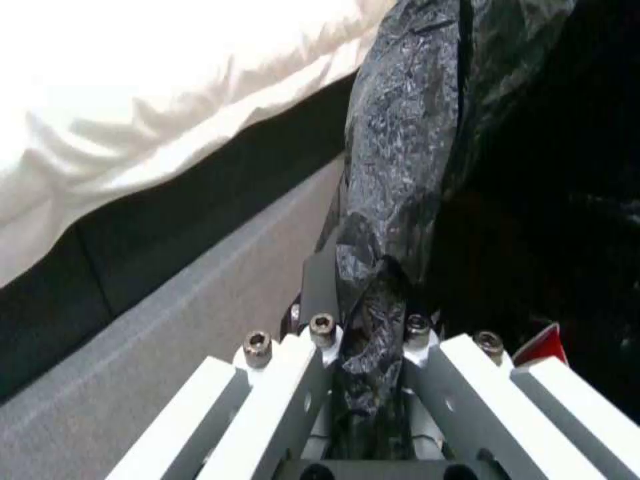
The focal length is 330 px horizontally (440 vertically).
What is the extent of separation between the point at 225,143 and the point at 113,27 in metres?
0.178

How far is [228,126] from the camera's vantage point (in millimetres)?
408

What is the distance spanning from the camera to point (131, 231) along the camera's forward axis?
1.252 ft

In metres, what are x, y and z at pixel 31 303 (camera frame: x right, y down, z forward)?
(-0.282, 0.044, 0.318)

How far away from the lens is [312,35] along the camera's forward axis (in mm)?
481

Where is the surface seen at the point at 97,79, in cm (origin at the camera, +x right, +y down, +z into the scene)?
(-19.4, -10.8, 28.2)

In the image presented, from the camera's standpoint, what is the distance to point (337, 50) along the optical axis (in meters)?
0.534

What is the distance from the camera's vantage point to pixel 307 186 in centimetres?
62.6

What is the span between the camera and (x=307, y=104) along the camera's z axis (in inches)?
22.69

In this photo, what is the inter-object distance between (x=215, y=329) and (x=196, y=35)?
284mm

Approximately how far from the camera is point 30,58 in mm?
248

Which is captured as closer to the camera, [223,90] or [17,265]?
[17,265]

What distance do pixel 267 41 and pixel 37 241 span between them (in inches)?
11.75

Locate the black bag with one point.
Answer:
(387, 199)

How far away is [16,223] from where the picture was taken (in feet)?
0.869

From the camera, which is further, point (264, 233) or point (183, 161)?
point (264, 233)

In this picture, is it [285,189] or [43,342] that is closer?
[43,342]

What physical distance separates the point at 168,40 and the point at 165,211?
15.3cm
